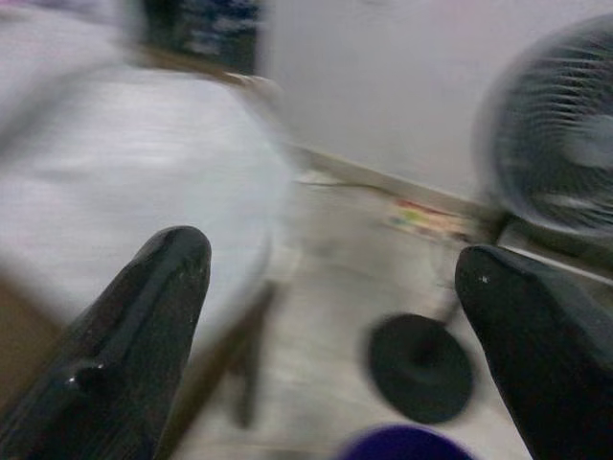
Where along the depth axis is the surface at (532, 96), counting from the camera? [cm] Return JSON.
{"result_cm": 46.1}
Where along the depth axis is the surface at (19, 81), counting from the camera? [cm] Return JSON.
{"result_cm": 16.8}
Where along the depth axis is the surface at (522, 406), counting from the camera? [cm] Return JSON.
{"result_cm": 7.3}
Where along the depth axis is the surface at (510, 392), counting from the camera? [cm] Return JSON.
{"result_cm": 7.7}
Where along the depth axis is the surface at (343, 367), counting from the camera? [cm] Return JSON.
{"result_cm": 90.9}
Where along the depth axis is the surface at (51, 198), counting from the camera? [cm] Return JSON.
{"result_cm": 16.7}
